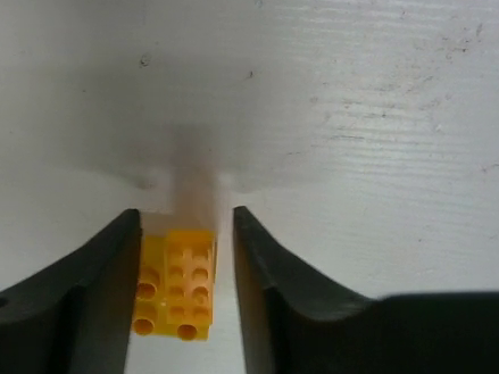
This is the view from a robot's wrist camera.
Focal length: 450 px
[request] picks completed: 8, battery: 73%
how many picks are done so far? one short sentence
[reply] 8 picks are completed.
[request] In the left-right direction, how far is the small yellow lego located at (174, 281) from the fingers? (Unit: centimeters) Answer in JSON. Count left as positive.
[reply] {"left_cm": 0.5}
[request] Compute the depth of the small yellow lego located at (174, 281) in camera coordinates. (Unit: centimeters) Answer in JSON.
[reply] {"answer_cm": 15.8}
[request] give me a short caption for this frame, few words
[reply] Gripper over a yellow-orange studded brick
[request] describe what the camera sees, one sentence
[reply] A yellow-orange studded brick sits between two dark gripper fingers over a scuffed, pale surface.
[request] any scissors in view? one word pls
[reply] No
